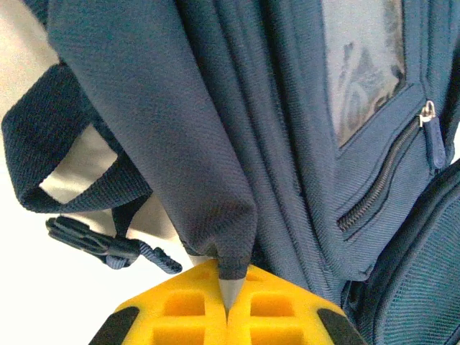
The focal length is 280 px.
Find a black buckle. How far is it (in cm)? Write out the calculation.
Pixel: (70, 231)
Edge pixels: (46, 226), (137, 257)
Apparent size = sqrt((137 - 46)**2 + (257 - 226)**2) = 96 px
Actual size ~ 3.8 cm
Depth = focal length * actual size / apparent size = 280 * 3.8 / 96 = 11.1 cm
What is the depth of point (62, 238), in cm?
11.2
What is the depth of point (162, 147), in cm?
7.9
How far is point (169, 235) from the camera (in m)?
0.15
